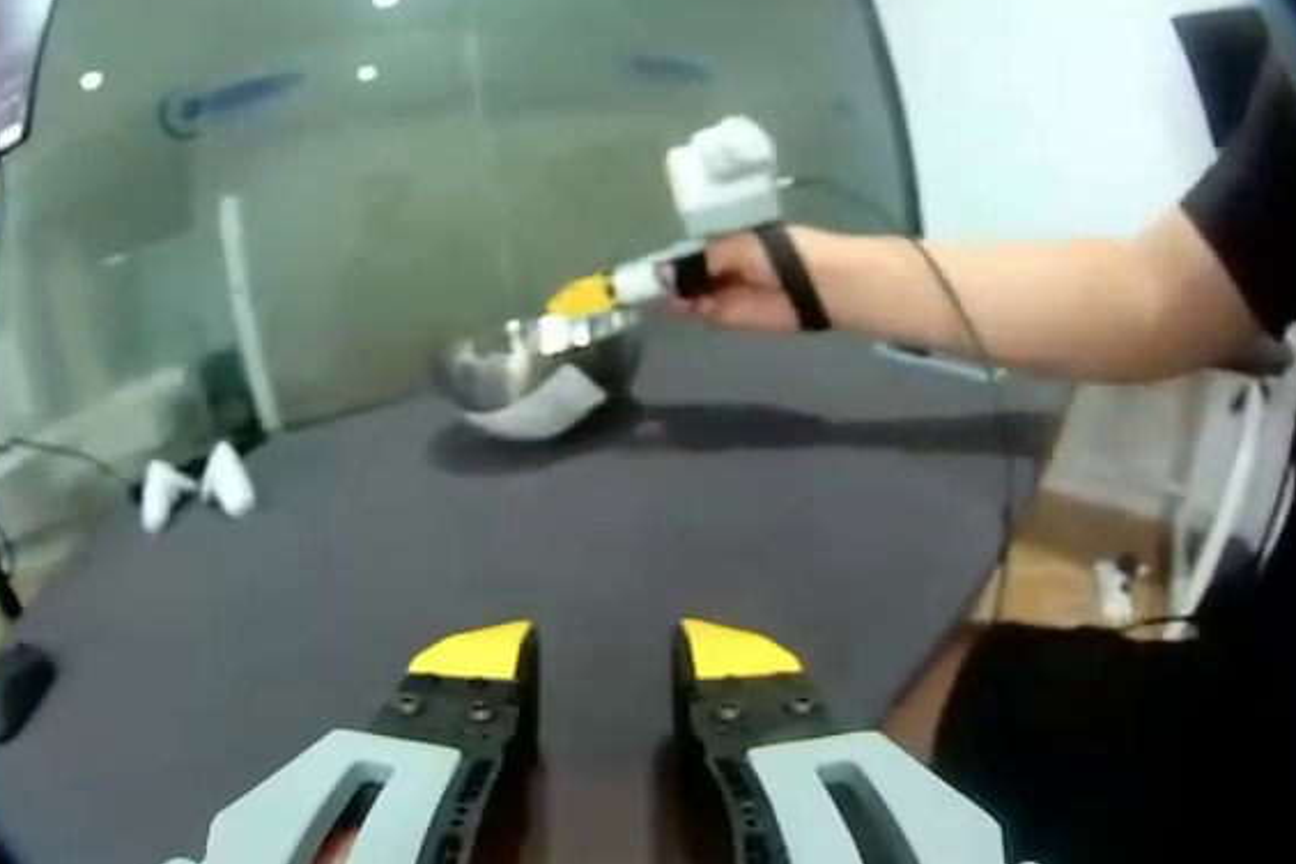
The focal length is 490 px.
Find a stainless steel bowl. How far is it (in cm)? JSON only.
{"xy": [525, 380], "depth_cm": 34.6}
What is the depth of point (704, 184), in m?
0.299
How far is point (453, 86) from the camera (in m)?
0.635
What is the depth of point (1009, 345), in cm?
22.2
